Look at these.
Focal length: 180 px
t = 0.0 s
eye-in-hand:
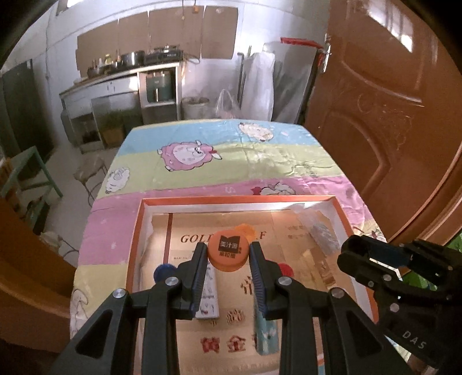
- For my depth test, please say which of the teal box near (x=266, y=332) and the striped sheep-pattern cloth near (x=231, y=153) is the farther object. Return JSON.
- {"result": "striped sheep-pattern cloth"}
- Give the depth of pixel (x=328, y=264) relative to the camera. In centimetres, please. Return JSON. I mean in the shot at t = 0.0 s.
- {"result_cm": 20.9}
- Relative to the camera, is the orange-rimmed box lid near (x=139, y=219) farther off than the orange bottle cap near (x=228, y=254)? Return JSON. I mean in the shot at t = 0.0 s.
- {"result": true}
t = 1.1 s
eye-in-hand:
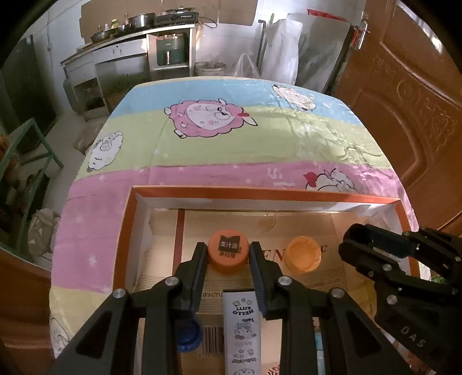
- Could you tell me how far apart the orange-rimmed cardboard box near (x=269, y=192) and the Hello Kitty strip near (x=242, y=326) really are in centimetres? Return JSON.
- {"result_cm": 9.9}
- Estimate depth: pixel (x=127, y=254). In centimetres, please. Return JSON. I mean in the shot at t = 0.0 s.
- {"result_cm": 19.9}
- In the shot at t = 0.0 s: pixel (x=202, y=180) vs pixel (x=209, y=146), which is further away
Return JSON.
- {"result": "pixel (x=209, y=146)"}
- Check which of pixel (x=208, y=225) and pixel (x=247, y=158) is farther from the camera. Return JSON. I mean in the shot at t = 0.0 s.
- {"result": "pixel (x=247, y=158)"}
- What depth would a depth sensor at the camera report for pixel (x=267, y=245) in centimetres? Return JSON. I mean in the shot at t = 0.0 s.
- {"result_cm": 22.5}
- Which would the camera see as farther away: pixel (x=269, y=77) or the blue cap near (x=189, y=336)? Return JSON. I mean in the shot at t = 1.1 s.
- {"result": "pixel (x=269, y=77)"}
